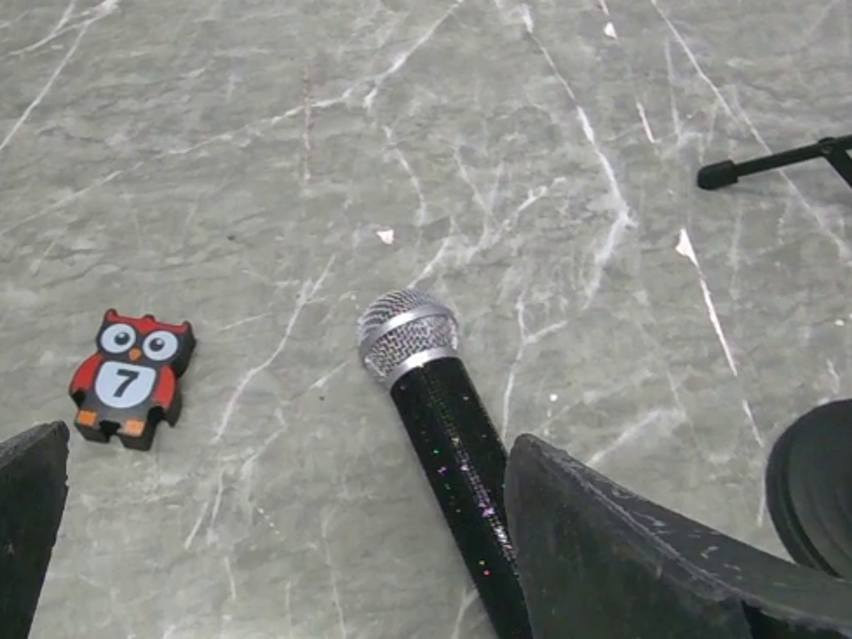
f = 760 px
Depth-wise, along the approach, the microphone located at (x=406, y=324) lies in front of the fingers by 6 in.
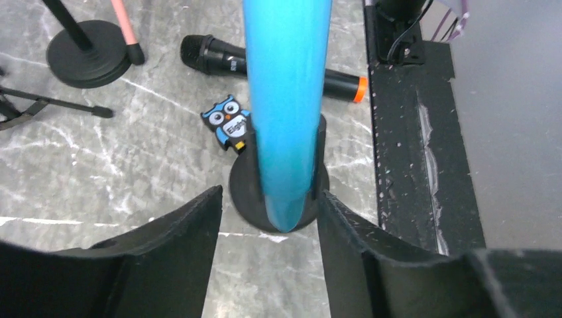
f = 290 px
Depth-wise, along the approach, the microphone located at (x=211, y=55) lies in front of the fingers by 10 in.
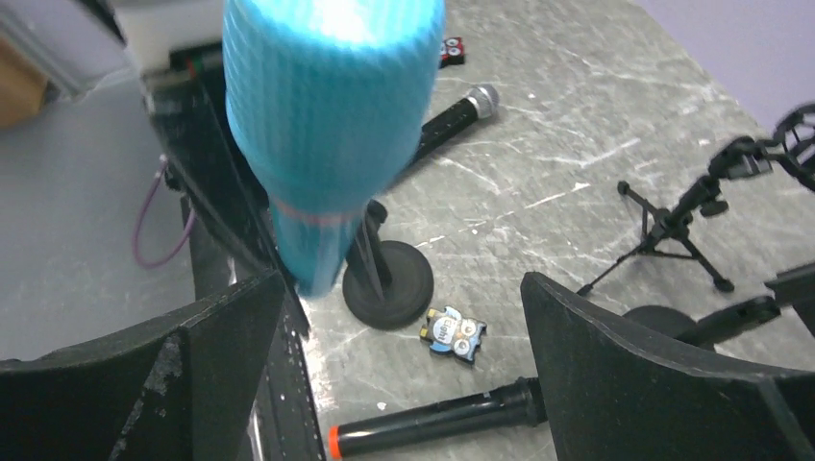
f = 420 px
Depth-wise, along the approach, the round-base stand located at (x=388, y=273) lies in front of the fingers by 8 in.
